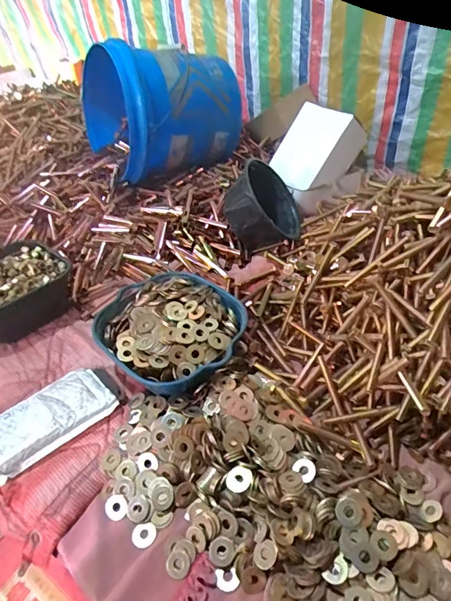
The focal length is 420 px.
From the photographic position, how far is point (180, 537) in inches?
17.05

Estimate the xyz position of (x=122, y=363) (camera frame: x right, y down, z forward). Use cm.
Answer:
(-13.1, 8.0, 53.2)

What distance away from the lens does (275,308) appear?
0.66m

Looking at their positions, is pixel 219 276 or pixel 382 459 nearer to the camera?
pixel 382 459

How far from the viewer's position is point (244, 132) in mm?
1078

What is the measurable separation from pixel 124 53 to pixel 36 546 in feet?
2.54

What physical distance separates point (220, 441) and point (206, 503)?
65 mm

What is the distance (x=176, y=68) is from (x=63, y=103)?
1.622 feet

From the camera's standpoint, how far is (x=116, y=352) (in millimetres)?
537

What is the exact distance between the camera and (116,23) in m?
1.39

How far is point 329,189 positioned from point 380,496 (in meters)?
0.60

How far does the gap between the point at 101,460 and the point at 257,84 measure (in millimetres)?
1051

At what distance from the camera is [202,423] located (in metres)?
0.49

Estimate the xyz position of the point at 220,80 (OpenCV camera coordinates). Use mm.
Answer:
(-10, -455, 862)

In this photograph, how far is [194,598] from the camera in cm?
38.9

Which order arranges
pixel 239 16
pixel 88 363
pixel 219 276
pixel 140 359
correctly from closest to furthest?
pixel 140 359, pixel 88 363, pixel 219 276, pixel 239 16

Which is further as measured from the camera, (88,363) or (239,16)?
(239,16)

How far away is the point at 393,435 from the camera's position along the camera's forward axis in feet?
1.63

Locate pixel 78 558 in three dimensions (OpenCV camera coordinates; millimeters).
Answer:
(-151, 266, 428)

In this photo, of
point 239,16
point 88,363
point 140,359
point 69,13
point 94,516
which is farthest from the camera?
point 69,13

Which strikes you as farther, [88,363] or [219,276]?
[219,276]

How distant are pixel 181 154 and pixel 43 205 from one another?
0.33 meters

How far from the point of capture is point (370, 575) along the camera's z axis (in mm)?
383
